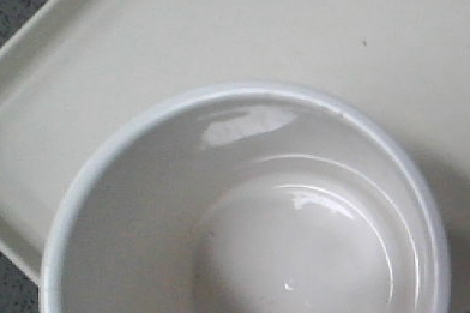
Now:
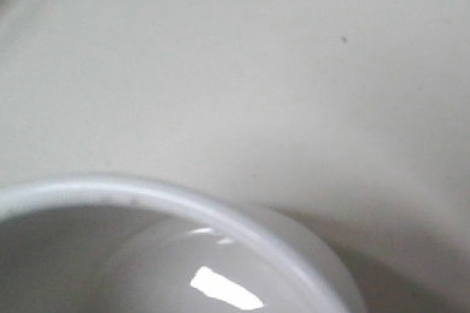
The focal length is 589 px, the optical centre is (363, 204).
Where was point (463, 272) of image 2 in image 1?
[458, 232]
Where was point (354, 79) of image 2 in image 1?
[372, 76]
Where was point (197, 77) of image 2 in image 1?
[245, 71]
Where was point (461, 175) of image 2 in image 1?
[457, 154]
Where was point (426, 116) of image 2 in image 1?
[430, 106]
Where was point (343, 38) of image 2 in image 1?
[364, 43]
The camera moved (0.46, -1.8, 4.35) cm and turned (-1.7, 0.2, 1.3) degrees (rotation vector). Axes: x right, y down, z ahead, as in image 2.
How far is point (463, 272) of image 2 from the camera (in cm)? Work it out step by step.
Same point in image 1: (458, 232)
Lens distortion: small
Without the rotation = (458, 232) rotated by (1.7, -0.2, -1.3) degrees = (456, 212)
Disparity in y = 212 - 272 = -60 px
Pixels from centre = 212 - 204 = 8 px
Depth = (focal length * move down - pixels from centre * move ahead) / disparity = (589 * (-1.8) - 8 * 4.35) / (-60) = (-1060.2 - 34.8) / (-60) = -1095 / (-60) = 18.2 cm
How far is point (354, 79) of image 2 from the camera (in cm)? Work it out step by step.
Same point in image 1: (372, 76)
Lens distortion: small
Without the rotation = (372, 76) rotated by (1.7, -0.2, -1.3) degrees = (367, 57)
Disparity in y = 57 - 79 = -22 px
Pixels from centre = 57 - 204 = -147 px
Depth = (focal length * move down - pixels from centre * move ahead) / disparity = (589 * (-1.8) - (-147) * 4.35) / (-22) = (-1060.2 - (-639.45)) / (-22) = -420.75 / (-22) = 19.1 cm
